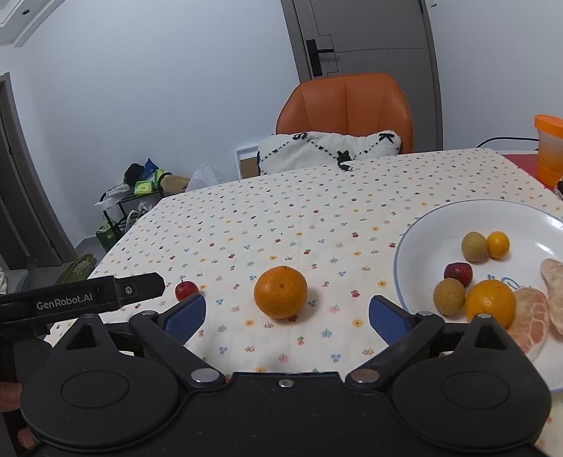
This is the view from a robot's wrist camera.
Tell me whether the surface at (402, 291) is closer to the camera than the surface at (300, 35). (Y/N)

Y.

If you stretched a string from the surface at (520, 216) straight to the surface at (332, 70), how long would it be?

Approx. 154.2 cm.

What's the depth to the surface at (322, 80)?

Approx. 90.1 cm.

